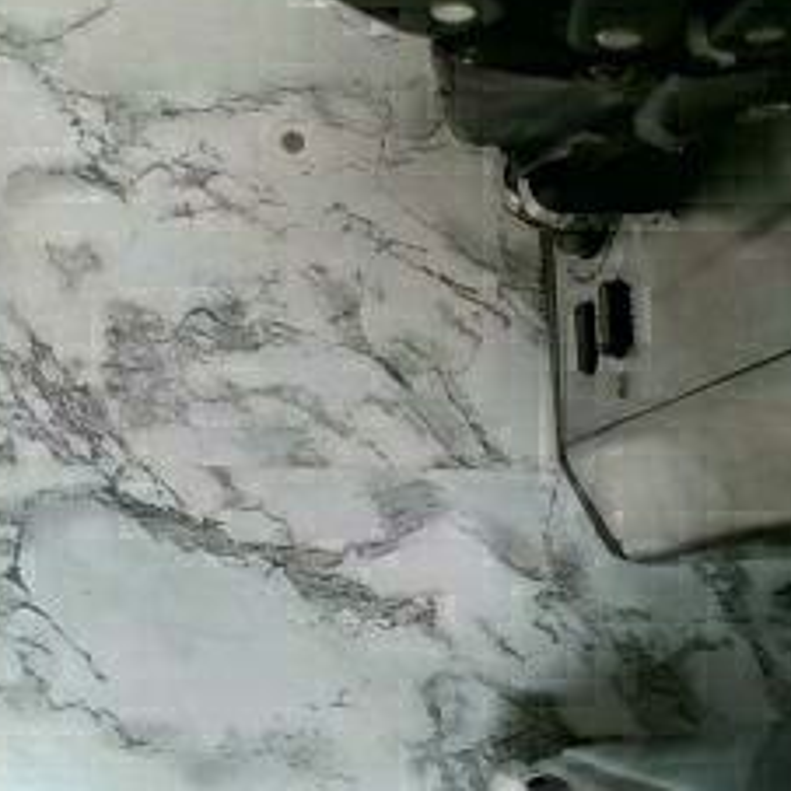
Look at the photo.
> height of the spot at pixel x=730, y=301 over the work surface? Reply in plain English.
Its height is 10.7 cm.
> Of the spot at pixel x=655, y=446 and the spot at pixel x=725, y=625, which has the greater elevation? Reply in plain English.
The spot at pixel x=655, y=446 is higher.
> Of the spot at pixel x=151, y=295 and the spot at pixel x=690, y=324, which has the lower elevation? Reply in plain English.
It's the spot at pixel x=151, y=295.
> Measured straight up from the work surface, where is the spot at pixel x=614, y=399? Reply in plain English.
It's 5.8 cm up.
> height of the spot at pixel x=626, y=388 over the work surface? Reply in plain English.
Its height is 6.3 cm.
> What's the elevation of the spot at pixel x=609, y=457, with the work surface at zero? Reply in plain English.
It's 4.8 cm up.
